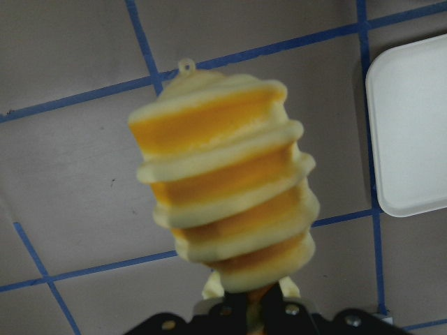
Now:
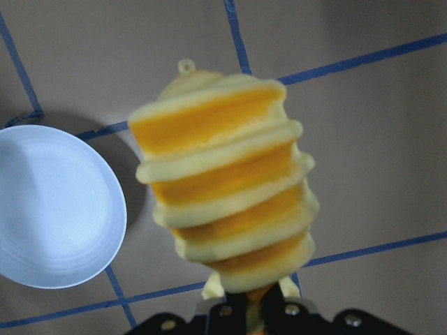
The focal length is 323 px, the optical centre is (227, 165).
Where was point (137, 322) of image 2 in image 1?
[64, 300]
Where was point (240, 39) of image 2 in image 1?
[141, 28]
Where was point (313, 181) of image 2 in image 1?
hidden
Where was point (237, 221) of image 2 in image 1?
moved
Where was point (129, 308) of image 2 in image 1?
[55, 286]
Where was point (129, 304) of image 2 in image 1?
[55, 282]
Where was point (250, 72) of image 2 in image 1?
[153, 61]
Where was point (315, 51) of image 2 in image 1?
[215, 42]
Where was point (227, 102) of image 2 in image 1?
moved
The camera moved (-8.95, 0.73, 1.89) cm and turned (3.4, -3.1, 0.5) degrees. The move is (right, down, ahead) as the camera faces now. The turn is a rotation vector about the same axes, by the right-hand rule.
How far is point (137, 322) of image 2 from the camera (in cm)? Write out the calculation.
Match in image 1: (64, 300)
Lens distortion: small
With the camera's turn undone = (64, 300) rotated by (-3.4, 3.1, -0.5) degrees = (83, 321)
Parallax in x = 83 - 137 = -54 px
Pixels from centre = 83 - 227 = -144 px
Depth = (focal length * move right - pixels from centre * move ahead) / parallax = (323 * (-8.95) - (-144) * 1.89) / (-54) = (-2890.85 - (-272.16)) / (-54) = -2618.69 / (-54) = 48.5 cm
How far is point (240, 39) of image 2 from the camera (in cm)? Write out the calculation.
Match in image 1: (141, 28)
Lens distortion: small
With the camera's turn undone = (141, 28) rotated by (-3.4, 3.1, -0.5) degrees = (160, 52)
Parallax in x = 160 - 240 = -80 px
Pixels from centre = 160 - 227 = -67 px
Depth = (focal length * move right - pixels from centre * move ahead) / parallax = (323 * (-8.95) - (-67) * 1.89) / (-80) = (-2890.85 - (-126.63)) / (-80) = -2764.22 / (-80) = 34.6 cm
